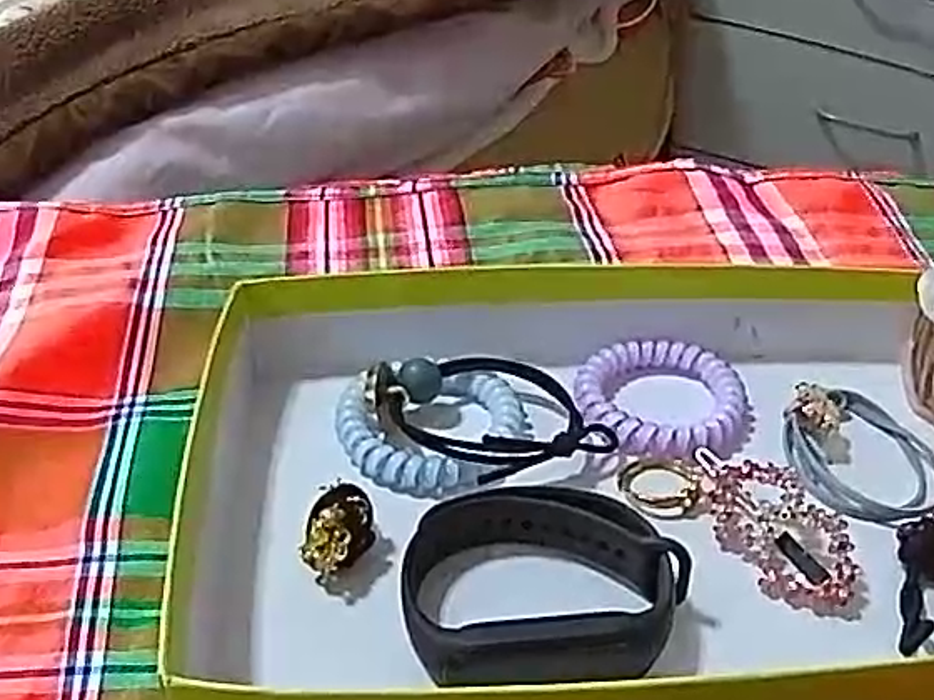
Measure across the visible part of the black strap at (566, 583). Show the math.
Actual span ≈ 6.7 cm
Opposite edges: (401, 590), (688, 579)
Span in pixels = √((688 - 401)² + (590 - 579)²) = 287 px
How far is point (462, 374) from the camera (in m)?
0.30
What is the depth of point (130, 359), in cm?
31.6
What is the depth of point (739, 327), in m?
0.31
